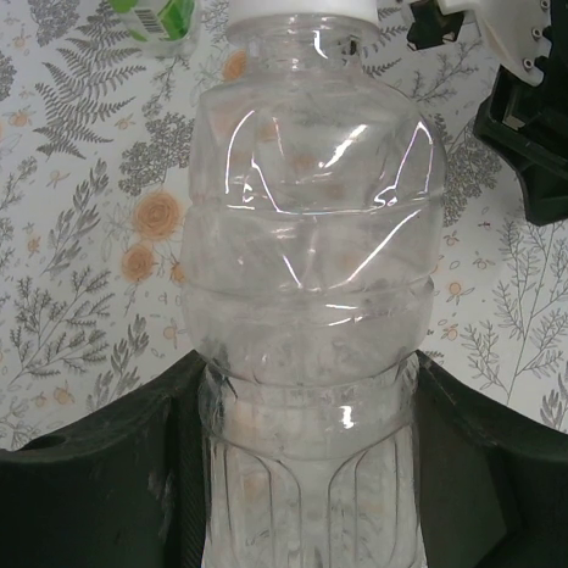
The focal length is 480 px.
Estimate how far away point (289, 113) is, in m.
0.085
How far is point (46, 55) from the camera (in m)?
0.436
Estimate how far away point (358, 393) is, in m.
0.092
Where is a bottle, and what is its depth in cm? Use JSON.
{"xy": [163, 24], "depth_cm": 37.4}
